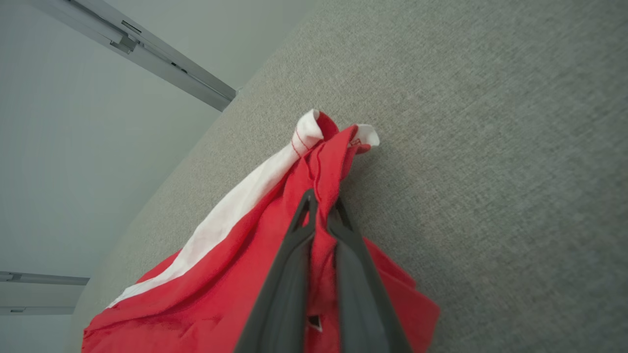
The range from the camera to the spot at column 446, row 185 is 0.12 m.
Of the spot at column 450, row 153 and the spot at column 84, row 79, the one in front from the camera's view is the spot at column 450, row 153.
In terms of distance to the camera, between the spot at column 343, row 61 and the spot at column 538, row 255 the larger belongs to the spot at column 343, row 61.
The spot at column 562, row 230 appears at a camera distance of 0.09 m.
